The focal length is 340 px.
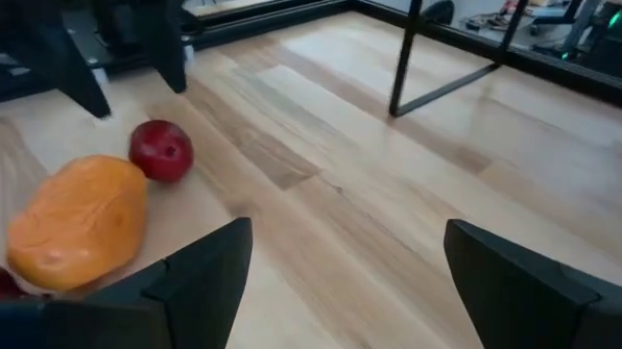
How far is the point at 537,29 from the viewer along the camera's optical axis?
2.84m

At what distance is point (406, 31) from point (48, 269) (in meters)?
0.29

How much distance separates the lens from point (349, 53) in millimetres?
456

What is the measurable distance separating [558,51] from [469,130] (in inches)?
114.75

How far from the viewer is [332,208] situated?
24.6 centimetres

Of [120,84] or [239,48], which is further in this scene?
[239,48]

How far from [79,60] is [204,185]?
11.2cm

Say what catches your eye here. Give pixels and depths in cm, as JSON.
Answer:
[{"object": "small red pomegranate", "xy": [161, 151], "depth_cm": 24.3}]

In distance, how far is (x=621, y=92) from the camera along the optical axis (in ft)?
1.17

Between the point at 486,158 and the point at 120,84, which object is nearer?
the point at 486,158

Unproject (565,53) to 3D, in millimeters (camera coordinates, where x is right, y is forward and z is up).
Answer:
(1892, 2467, 901)

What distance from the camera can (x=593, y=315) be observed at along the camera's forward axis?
0.06 metres

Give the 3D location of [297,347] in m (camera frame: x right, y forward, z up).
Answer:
(-0.007, 0.174, -0.089)

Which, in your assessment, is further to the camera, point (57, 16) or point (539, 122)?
point (539, 122)

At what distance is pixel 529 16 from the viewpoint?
114.84 inches

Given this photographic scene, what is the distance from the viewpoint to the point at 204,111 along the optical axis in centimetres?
34.5

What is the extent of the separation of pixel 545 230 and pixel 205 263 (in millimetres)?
244

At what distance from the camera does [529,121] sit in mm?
334
